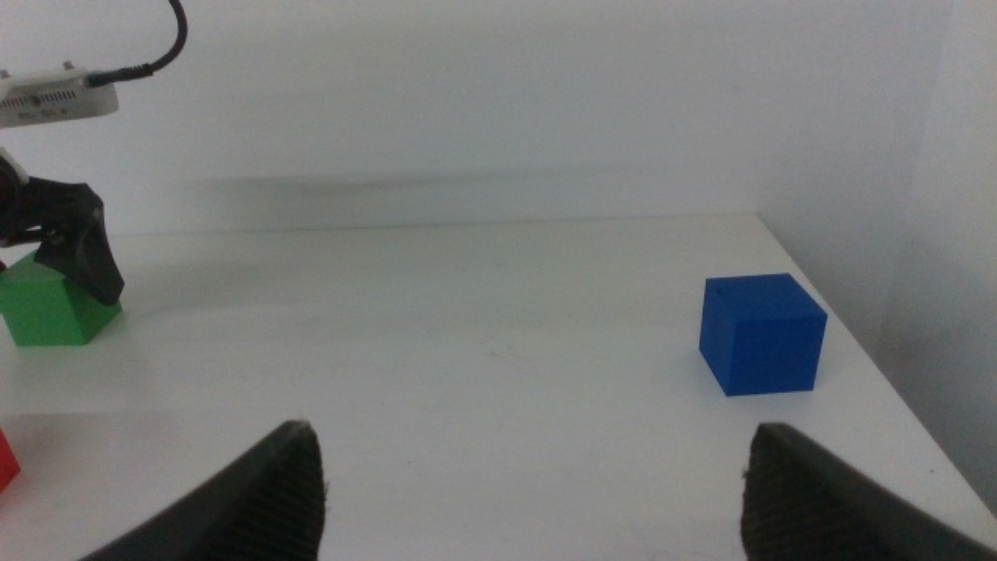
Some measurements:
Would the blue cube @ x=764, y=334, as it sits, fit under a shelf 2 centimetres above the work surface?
no
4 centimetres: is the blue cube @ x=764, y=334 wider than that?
yes
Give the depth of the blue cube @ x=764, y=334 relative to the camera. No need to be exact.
around 38 centimetres
